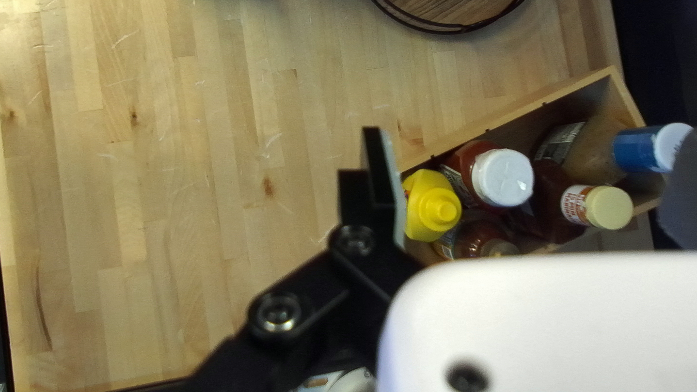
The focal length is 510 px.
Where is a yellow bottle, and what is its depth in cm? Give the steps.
Pixel: (433, 207)
Edges: (430, 170), (434, 239)
Size in pixels = √((434 - 430)² + (239 - 170)²) = 69 px
Physical size ≈ 6.8 cm
Distance from the camera = focal length × physical size / size in pixels = 510 × 6.8 / 69 = 50.3 cm
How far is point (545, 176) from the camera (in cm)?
49.7
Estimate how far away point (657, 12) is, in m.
0.780
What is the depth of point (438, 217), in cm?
45.5
